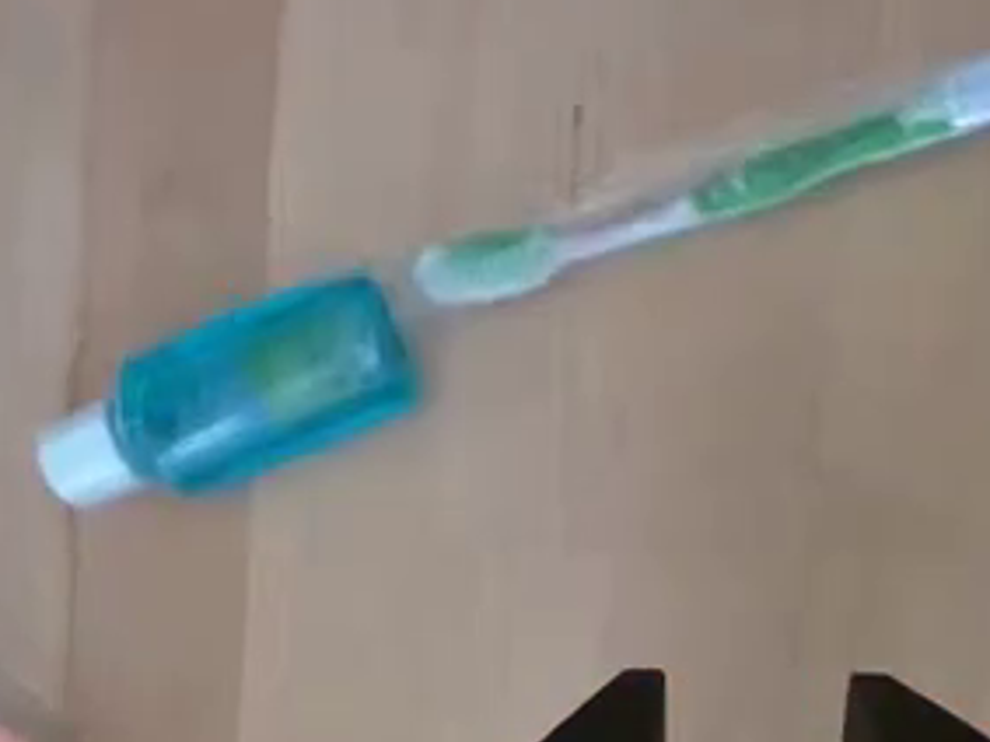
Prompt: Should I advise someone starting from the tube at pixel [232, 390] to search to the left in the image for the green toothbrush at pixel [809, 152]?
Response: no

Prompt: If this image were a map with north pointing down, which of the tube at pixel [232, 390] or the green toothbrush at pixel [809, 152] would lie further north?
Response: the tube

Prompt: If you push the tube at pixel [232, 390] toward the centre of the photo, on which side of it are you, left or right?
Response: left

